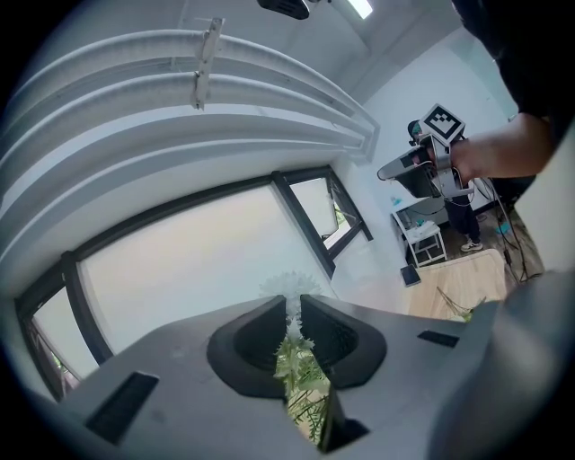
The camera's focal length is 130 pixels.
Of the two, the point at (345, 183) and the point at (296, 225), which is closest to the camera?
The point at (296, 225)
How far is the point at (328, 277) from where the picture was taken?
113.4 centimeters
Distance between the point at (331, 170) and the point at (345, 183) please
24.1 centimeters
distance from the point at (328, 277) to the point at (296, 225)?
53.9 centimeters
what depth is the point at (264, 177) at
107.1 centimeters
Where along the depth axis is the point at (314, 137), counting from the camera?
121.7 centimeters
Is it the case that the point at (331, 170) is closer to the camera than the point at (314, 120)?
No
Please estimate how far the point at (314, 137) lies from the point at (314, 120).
18.5 centimeters
